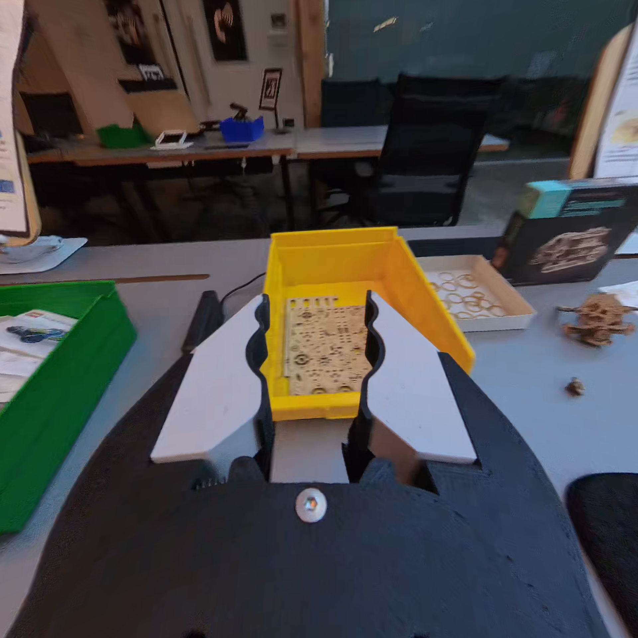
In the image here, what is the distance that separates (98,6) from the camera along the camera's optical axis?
10.029ft

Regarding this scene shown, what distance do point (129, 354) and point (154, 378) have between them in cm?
7.9

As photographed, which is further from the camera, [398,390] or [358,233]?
[358,233]

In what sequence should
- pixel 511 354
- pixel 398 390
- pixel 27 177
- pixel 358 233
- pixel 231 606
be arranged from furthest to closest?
1. pixel 27 177
2. pixel 358 233
3. pixel 511 354
4. pixel 398 390
5. pixel 231 606

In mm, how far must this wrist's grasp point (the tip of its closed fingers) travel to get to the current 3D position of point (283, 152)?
1636

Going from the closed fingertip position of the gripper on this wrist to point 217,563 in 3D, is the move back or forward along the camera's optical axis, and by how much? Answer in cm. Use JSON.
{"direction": "back", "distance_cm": 10.9}

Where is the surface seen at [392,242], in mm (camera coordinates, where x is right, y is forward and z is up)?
(125, 458, 131)

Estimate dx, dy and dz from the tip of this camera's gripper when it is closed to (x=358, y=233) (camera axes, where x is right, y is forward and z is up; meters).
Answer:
(0.068, 0.303, 0.131)

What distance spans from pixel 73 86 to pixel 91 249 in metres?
4.85

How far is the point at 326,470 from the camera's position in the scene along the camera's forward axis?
0.914ft

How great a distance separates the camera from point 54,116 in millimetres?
2001

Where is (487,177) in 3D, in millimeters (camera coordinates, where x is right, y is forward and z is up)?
(2097, 3336, 1766)

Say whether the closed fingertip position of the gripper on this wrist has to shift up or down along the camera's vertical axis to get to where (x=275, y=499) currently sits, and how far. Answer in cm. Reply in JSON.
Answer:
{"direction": "down", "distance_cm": 4.9}

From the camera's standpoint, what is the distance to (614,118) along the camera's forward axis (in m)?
0.43

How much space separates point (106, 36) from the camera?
10.560 ft

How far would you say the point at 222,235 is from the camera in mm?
2358

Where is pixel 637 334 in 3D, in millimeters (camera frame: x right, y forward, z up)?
(473, 398, -22)

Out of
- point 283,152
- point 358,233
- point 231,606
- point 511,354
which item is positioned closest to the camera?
point 231,606

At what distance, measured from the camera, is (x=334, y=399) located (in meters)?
0.28

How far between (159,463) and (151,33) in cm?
503.8

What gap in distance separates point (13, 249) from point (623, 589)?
1.17 m

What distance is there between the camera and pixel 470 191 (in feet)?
9.75

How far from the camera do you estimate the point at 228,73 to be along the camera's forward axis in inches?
137.17

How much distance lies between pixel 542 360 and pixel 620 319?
0.11 metres

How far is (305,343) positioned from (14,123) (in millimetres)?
679

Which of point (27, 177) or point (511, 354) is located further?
point (27, 177)

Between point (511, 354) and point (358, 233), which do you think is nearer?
point (511, 354)
